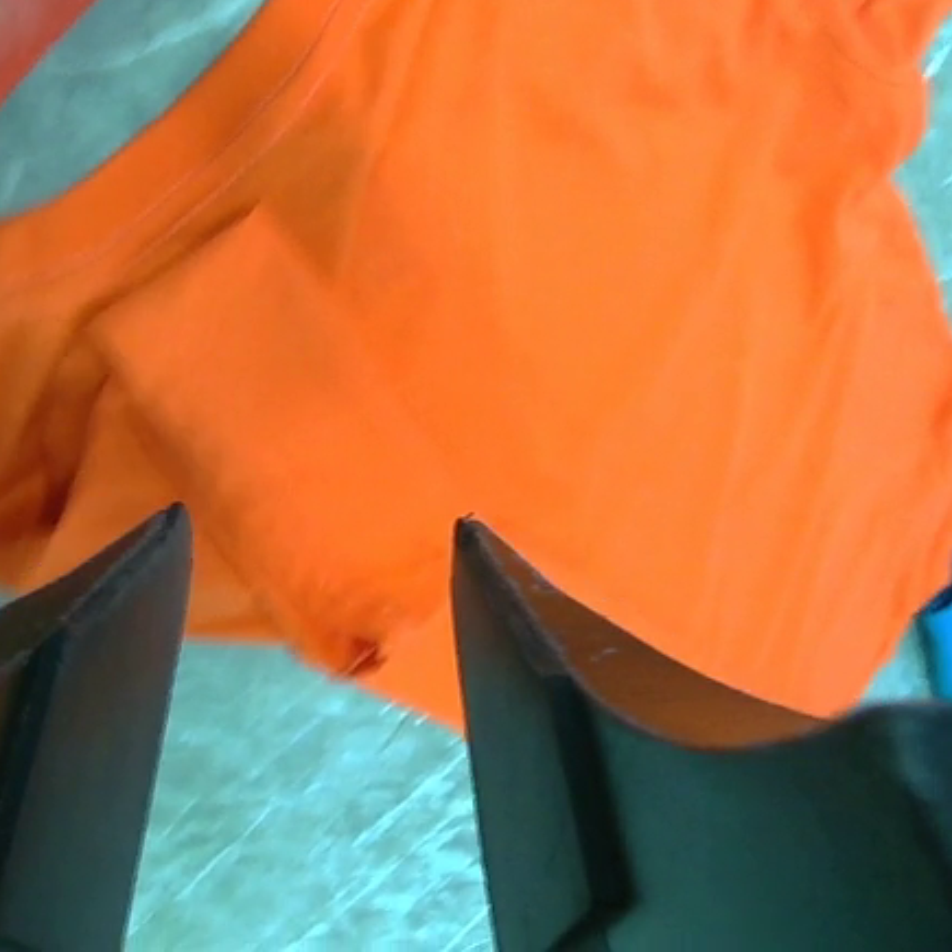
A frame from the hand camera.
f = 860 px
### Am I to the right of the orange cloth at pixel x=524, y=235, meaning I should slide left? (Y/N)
N

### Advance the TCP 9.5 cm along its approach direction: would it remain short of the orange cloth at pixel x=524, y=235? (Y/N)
Y

